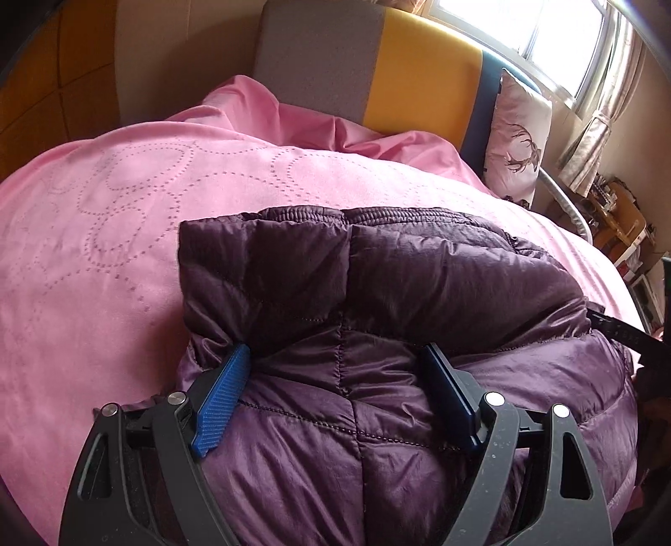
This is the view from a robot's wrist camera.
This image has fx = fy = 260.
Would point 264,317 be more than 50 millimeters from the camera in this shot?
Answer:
Yes
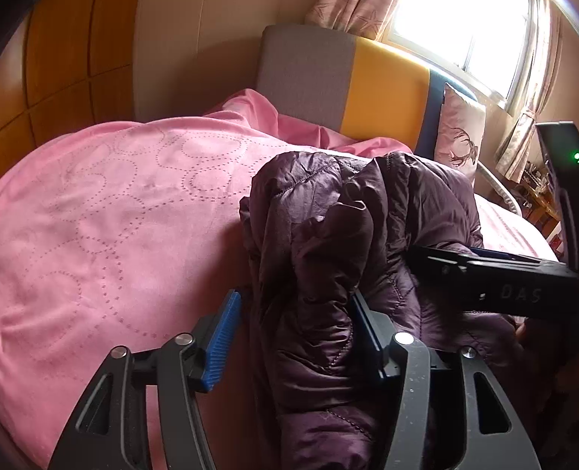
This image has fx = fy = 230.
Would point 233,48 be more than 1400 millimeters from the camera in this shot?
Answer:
No
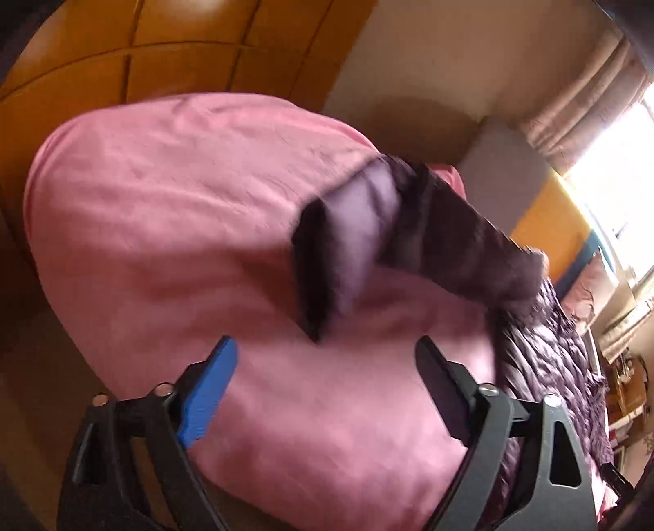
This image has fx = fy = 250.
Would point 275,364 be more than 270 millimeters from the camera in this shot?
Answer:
No
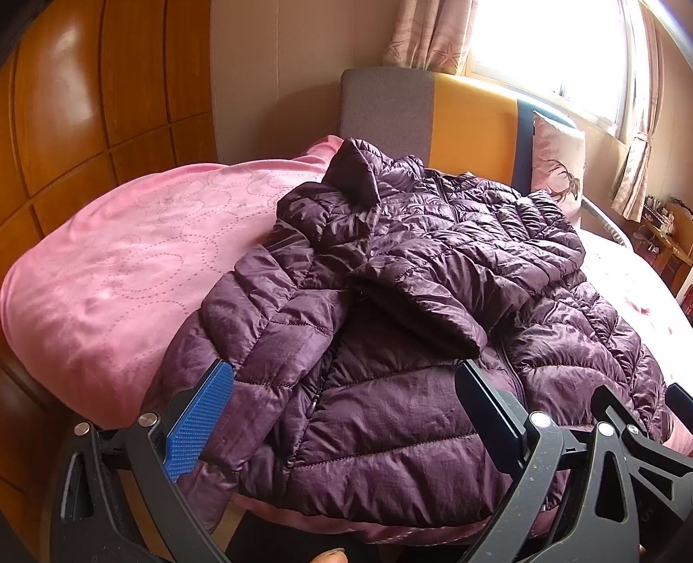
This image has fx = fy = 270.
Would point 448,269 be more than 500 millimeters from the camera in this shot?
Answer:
No
